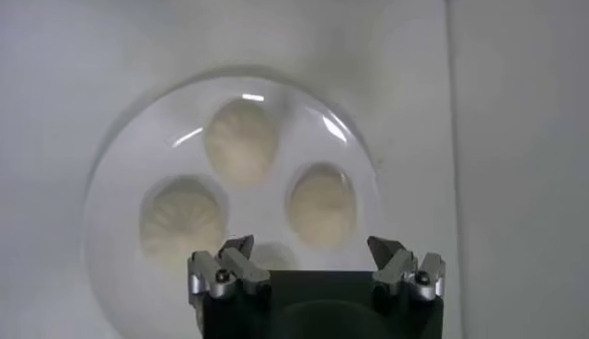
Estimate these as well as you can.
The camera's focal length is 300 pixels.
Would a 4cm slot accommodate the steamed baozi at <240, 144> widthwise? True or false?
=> false
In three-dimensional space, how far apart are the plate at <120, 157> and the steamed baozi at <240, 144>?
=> 12cm
